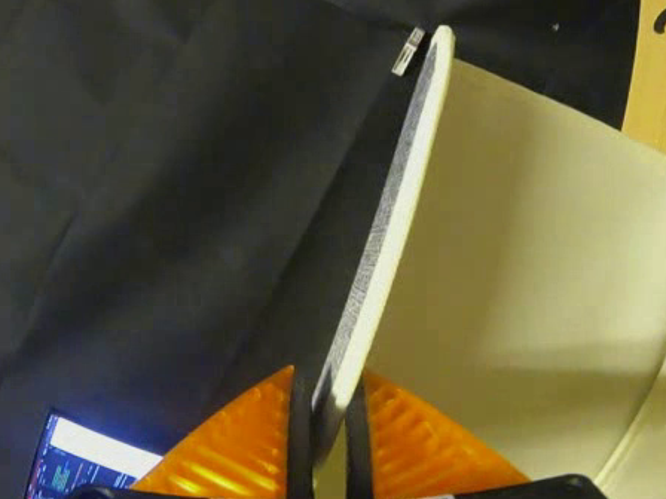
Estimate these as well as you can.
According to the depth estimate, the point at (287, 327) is 34.4 inches from the camera.
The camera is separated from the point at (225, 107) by 33.1 inches.
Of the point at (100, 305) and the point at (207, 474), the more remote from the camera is the point at (100, 305).
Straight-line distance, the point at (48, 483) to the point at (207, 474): 41.6 inches.
